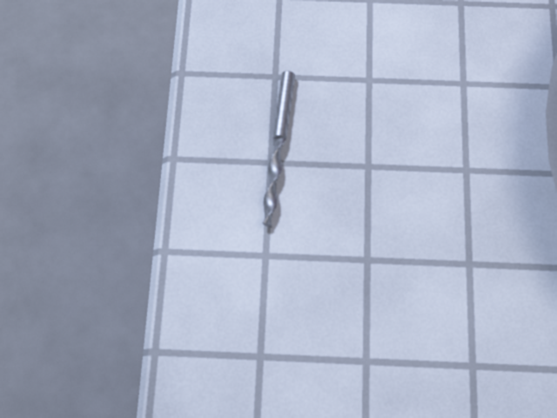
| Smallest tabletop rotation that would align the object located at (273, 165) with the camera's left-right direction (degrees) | 83 |
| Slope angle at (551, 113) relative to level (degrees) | 1 |
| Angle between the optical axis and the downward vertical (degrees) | 21 |
